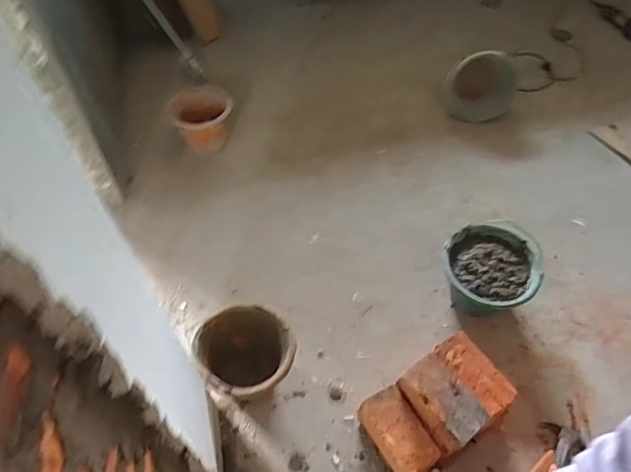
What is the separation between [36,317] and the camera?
1.470ft

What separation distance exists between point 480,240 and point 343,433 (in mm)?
653

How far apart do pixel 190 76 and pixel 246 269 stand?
2.695 feet

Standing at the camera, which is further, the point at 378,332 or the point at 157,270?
the point at 157,270

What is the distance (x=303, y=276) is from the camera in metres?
1.57

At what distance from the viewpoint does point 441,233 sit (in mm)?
1616

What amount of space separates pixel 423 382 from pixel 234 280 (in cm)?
74.7

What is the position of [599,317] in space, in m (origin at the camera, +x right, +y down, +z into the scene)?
(0.848, 0.245, 1.448)

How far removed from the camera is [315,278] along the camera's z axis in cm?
156.1

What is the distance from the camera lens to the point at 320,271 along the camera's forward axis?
1.56 metres

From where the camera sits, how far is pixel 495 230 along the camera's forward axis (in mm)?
1377

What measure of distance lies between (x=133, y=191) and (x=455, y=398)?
3.768ft

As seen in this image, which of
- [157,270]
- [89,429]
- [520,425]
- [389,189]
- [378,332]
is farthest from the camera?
[389,189]

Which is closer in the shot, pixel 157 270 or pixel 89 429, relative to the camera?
pixel 89 429

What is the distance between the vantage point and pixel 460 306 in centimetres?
141.5

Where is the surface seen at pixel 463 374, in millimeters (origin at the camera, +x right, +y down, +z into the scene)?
(344, 324, 1129)

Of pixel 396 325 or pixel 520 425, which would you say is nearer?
pixel 520 425

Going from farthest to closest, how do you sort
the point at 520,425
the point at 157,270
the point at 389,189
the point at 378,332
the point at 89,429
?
the point at 389,189 → the point at 157,270 → the point at 378,332 → the point at 520,425 → the point at 89,429

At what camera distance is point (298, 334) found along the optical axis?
54.02 inches

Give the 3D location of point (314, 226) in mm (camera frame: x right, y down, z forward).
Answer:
(-4, -32, 1605)

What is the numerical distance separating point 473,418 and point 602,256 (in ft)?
2.93

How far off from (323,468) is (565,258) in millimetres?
995

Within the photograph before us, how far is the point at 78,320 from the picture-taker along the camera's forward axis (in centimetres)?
49.8
